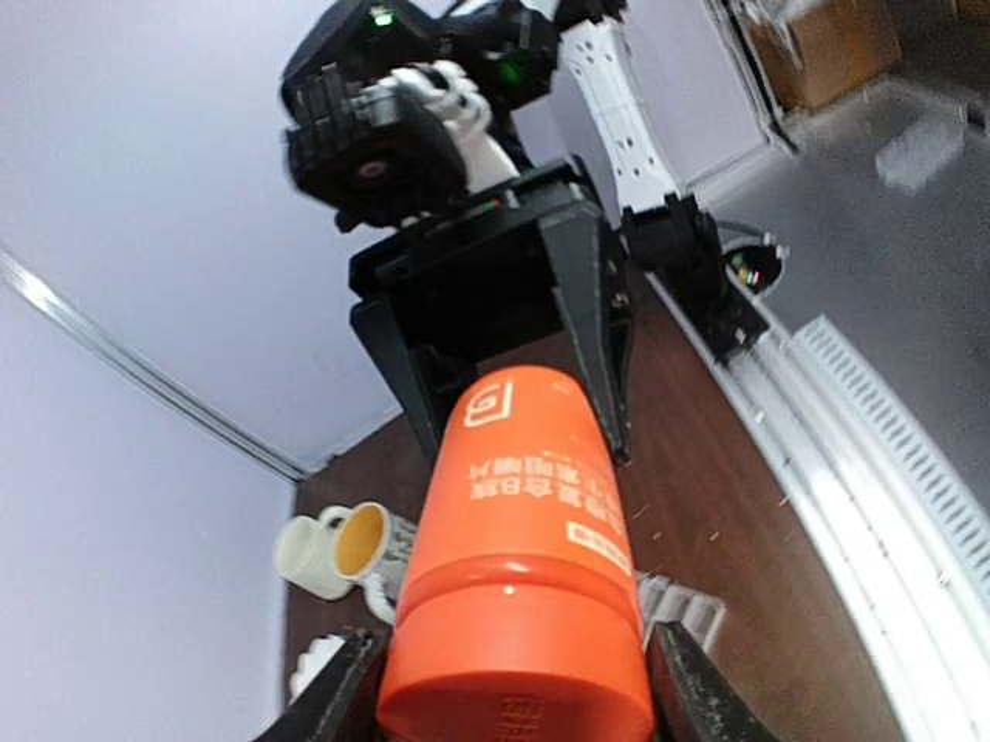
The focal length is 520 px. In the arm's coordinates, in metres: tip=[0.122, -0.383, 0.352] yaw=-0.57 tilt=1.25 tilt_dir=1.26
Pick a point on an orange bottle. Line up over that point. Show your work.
Orange bottle: pixel (517, 645)
Going straight down, the gripper lands at: (514, 656)
Gap right in the picture: about 0.016 m
Gap up in the picture: about -0.004 m
Picture right, in the arm's axes = (cos(yaw), sin(yaw)) = (cos(-0.57), sin(-0.57)) = (0.842, -0.540)
Picture up, in the arm's axes = (-sin(yaw), cos(yaw)) = (0.540, 0.842)
Move = gap right * picture right + gap up * picture up = 0.016 * (0.842, -0.540) + (-0.004) * (0.540, 0.842) = (0.011, -0.012) m
Target = tip + move = (0.122, -0.383) + (0.011, -0.012) = (0.133, -0.395) m
Length of the move = sqrt(0.011^2 + (-0.012)^2) = 0.016 m
Lined up already (within 0.02 m)? 0.016 < 0.02, so yes
